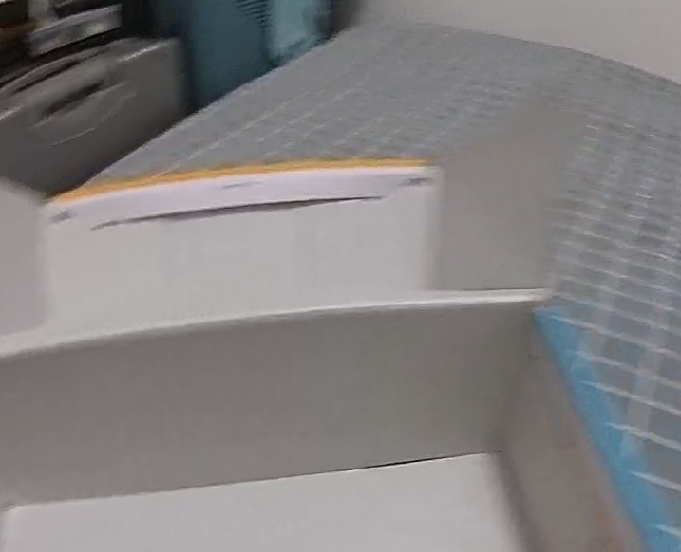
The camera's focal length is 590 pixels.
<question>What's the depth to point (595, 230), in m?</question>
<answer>about 0.616 metres</answer>
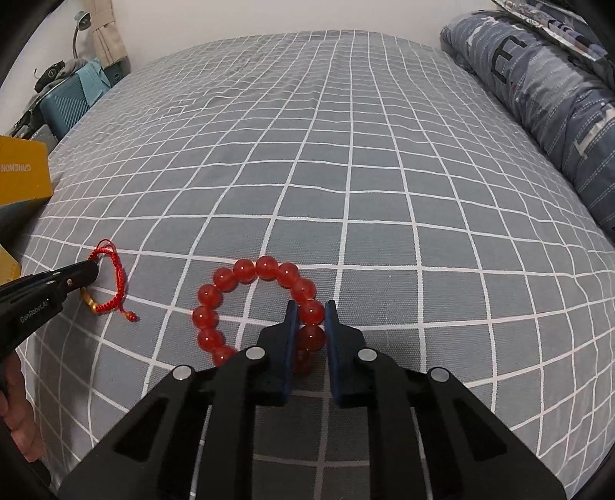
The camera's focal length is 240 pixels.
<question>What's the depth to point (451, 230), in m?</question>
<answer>about 0.158 metres</answer>
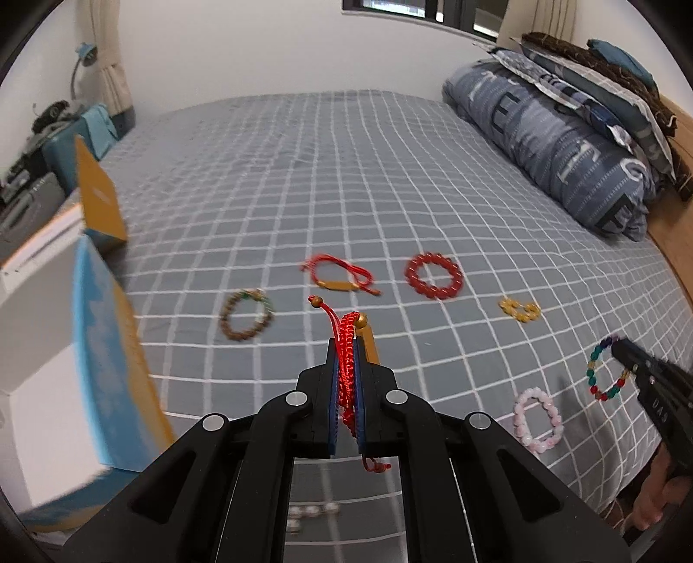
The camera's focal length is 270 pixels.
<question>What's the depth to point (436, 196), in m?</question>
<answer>about 0.475 metres</answer>
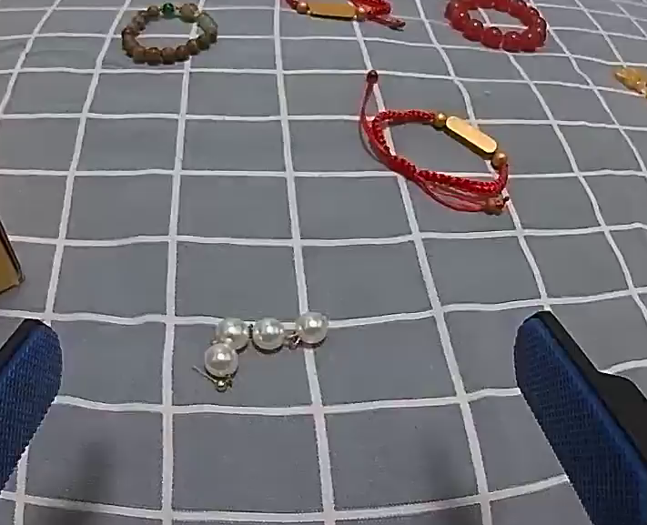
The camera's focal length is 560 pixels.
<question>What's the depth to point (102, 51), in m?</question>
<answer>about 0.286 metres</answer>
